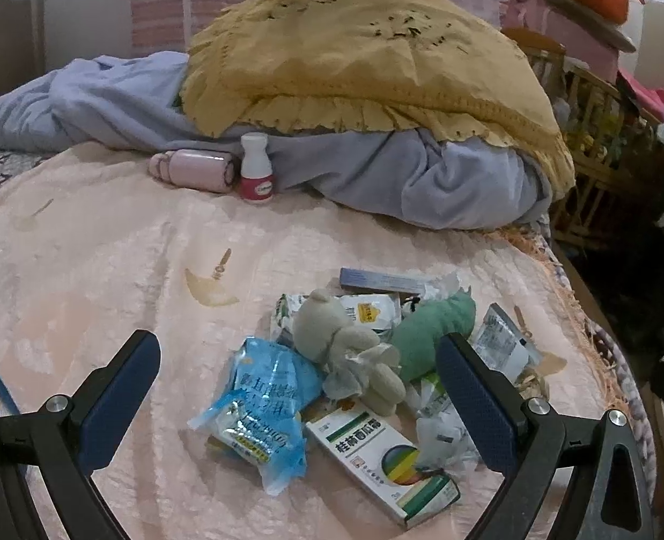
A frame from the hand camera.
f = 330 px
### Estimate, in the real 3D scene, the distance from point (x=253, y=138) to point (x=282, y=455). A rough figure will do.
~17 in

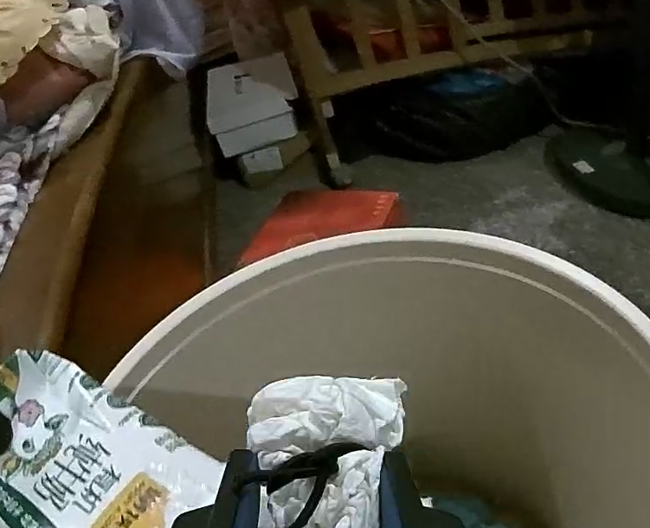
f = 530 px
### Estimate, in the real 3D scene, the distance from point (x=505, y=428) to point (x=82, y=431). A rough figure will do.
~9 in

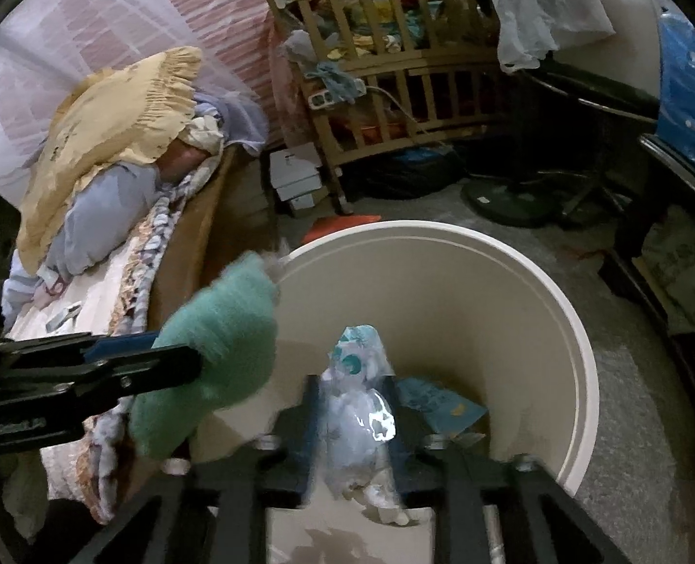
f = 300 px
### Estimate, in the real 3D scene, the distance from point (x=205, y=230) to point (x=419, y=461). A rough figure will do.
~15 in

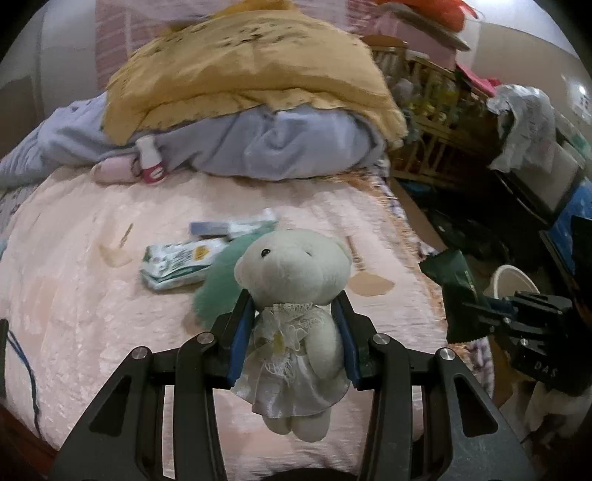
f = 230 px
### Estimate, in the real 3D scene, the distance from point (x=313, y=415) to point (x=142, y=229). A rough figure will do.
~15 in

